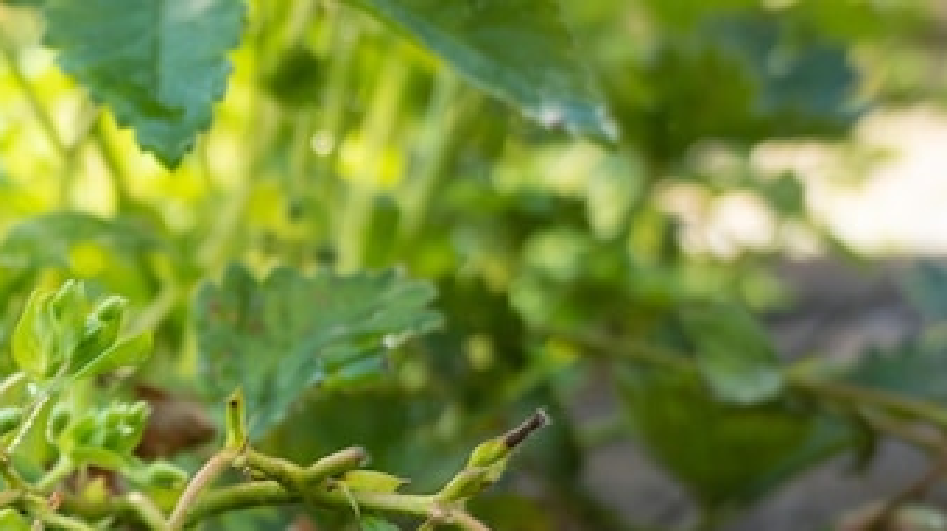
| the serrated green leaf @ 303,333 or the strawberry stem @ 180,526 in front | the strawberry stem |
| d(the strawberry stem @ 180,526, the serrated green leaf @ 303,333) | 0.094m |
